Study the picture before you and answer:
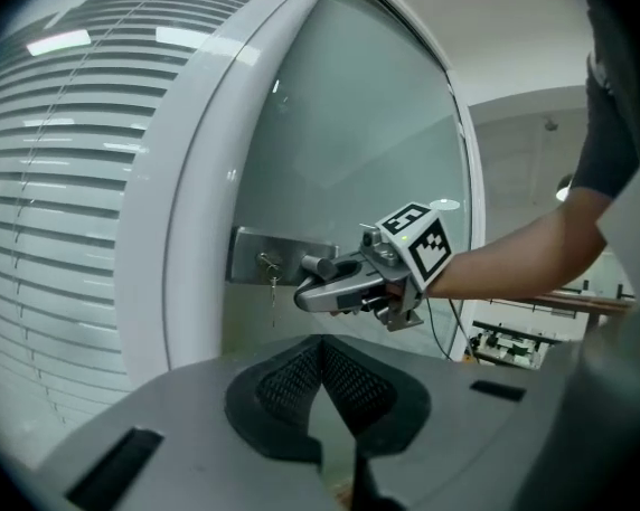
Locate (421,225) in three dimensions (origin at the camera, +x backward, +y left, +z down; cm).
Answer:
(-16.8, -11.1, -3.3)

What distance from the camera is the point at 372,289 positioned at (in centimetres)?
19.2

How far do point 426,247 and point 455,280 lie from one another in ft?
0.27

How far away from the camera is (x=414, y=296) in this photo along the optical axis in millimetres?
184

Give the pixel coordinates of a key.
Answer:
[273,287]

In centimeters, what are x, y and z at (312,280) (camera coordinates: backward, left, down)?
(-22.0, 1.0, 3.2)

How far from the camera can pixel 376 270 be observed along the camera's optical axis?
192mm

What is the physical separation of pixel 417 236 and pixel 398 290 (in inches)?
2.49

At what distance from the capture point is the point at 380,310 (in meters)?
0.20

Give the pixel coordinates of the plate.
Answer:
(261, 255)

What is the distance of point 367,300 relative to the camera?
191mm

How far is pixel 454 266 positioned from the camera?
19.5cm

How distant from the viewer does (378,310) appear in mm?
203

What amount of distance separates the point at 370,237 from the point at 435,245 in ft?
0.26

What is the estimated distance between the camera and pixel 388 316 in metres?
0.21

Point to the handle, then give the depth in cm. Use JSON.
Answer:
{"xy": [318, 266], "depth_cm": 20.8}

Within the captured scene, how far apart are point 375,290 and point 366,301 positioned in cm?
1.7
